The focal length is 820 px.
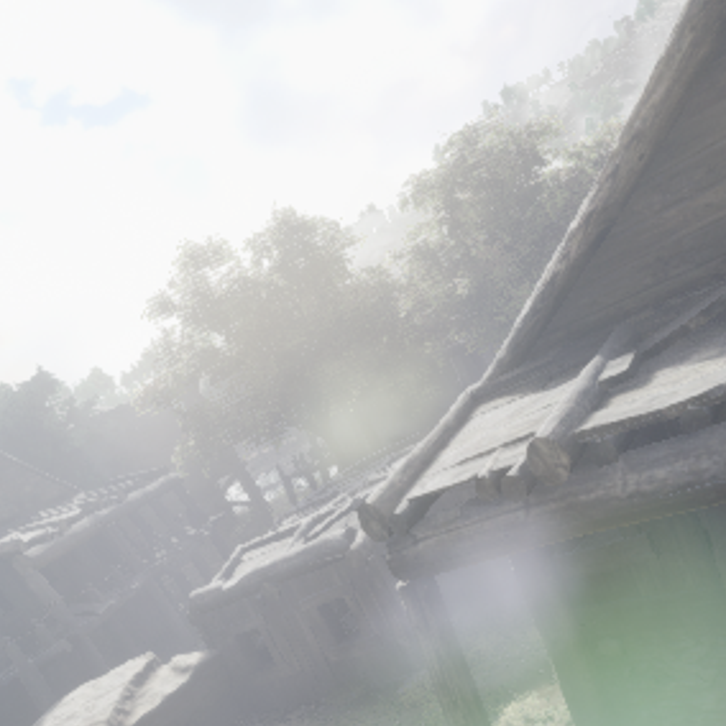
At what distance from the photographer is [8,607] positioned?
74.9ft

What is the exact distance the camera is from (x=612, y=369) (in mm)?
7336

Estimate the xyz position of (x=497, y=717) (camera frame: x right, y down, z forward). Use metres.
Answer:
(2.09, 5.54, 11.94)

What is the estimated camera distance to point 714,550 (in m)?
7.77

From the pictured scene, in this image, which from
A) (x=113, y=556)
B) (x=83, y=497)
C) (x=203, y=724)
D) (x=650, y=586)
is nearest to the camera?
(x=650, y=586)

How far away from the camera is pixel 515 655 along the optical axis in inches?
547

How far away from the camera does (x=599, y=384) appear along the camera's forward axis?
7282 mm

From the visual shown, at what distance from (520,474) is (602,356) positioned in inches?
65.4

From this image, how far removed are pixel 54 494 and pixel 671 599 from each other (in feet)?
79.9

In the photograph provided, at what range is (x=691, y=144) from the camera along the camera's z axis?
24.3ft

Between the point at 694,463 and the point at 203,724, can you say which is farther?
the point at 203,724

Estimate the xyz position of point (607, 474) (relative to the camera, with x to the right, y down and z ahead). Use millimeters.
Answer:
(1945, 904, 6322)

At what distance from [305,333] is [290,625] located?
17270mm

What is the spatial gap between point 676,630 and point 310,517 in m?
10.6

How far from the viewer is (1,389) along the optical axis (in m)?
40.8

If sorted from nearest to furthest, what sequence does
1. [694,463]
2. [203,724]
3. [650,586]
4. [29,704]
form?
[694,463] < [650,586] < [203,724] < [29,704]

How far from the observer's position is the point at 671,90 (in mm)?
7186

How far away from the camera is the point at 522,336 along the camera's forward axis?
902 cm

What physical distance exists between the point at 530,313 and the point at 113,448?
38117 millimetres

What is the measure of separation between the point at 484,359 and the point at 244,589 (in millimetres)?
25927

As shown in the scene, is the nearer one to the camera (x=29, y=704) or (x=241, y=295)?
(x=29, y=704)

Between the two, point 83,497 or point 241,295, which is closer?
point 83,497

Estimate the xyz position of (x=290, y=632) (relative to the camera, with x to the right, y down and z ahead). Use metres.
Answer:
(-1.47, 5.54, 16.10)
